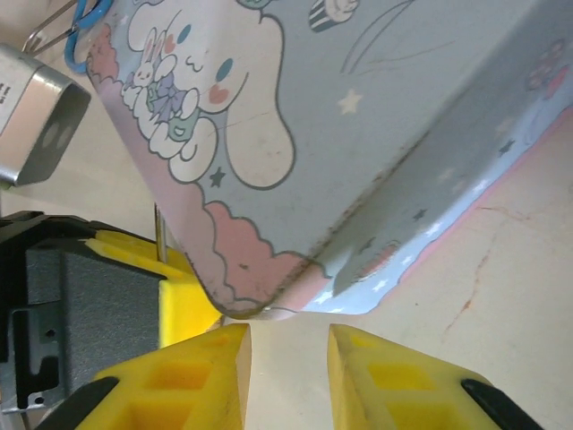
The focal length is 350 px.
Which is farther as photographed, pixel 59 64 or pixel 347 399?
pixel 59 64

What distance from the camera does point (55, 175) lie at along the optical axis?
13.85 inches

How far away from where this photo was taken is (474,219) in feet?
0.414

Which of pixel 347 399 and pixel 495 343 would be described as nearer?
pixel 347 399

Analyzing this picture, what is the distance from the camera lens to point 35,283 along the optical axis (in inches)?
4.77

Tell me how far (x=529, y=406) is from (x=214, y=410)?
0.102 metres

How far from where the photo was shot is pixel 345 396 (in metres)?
0.070

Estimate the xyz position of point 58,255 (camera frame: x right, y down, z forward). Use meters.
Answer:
(-0.079, 0.014, 0.122)

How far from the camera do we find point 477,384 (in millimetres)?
62

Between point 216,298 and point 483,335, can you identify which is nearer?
point 216,298

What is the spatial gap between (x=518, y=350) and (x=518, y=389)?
0.037ft

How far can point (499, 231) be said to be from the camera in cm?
12.1

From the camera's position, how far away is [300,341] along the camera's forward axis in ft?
0.500

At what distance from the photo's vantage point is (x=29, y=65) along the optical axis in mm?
111

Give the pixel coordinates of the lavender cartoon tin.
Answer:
(295,116)

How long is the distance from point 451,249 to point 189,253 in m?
0.093

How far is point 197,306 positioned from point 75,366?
0.048 metres

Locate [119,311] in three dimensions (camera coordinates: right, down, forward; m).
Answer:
(-0.061, 0.035, 0.129)
